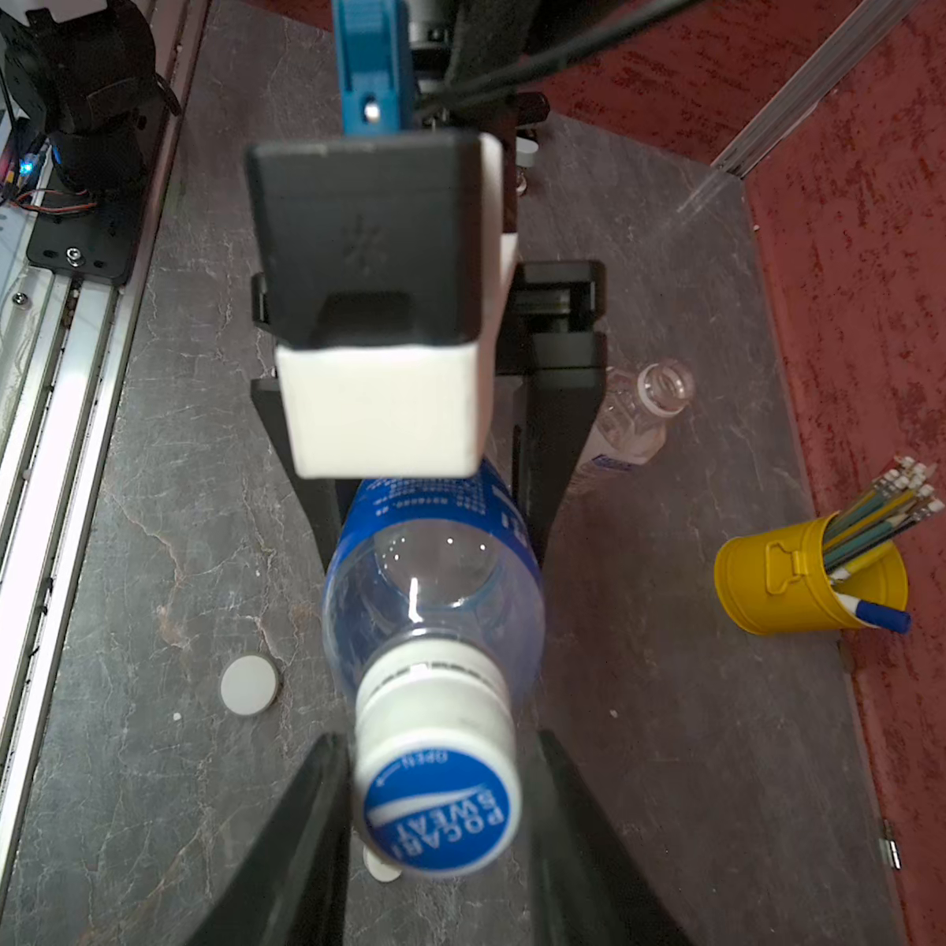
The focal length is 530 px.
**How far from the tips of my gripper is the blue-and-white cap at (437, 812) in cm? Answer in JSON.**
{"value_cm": 1.1}

